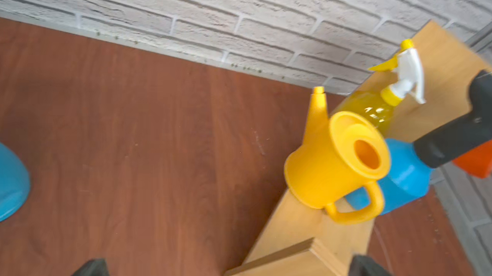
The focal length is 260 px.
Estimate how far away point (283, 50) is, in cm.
64.4
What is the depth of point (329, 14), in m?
0.573
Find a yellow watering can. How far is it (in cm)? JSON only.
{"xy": [340, 162], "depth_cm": 32.4}
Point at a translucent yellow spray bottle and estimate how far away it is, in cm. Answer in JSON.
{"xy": [373, 106], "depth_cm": 42.5}
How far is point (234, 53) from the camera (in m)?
0.637
